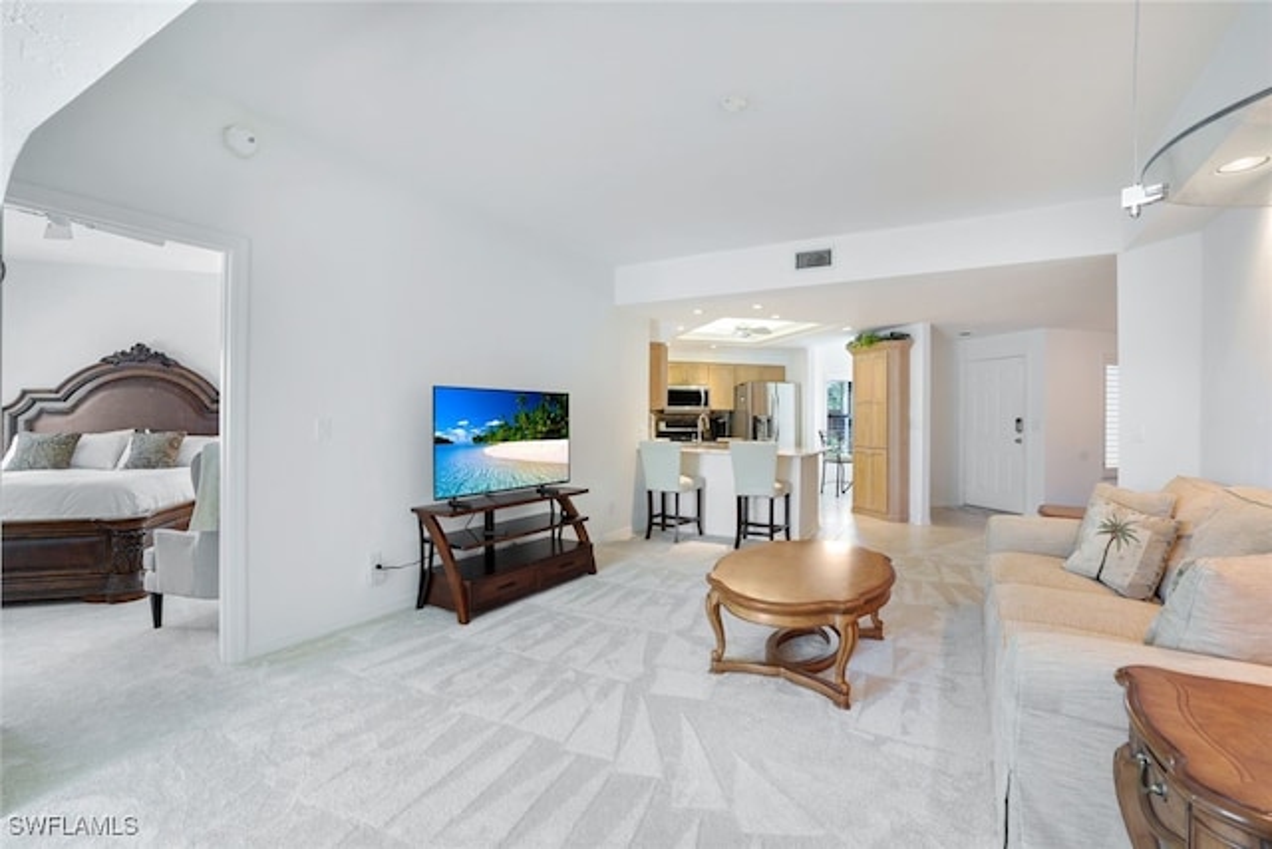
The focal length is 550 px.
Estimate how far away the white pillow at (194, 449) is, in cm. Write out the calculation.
Endpoints: (177, 465), (216, 435)
Physical size ≈ 43.9 cm
Size in pixels = √((216 − 177)² + (465 − 435)²) = 49 px
Depth = focal length × physical size / size in pixels = 550 × 43.9 / 49 = 492.8 cm
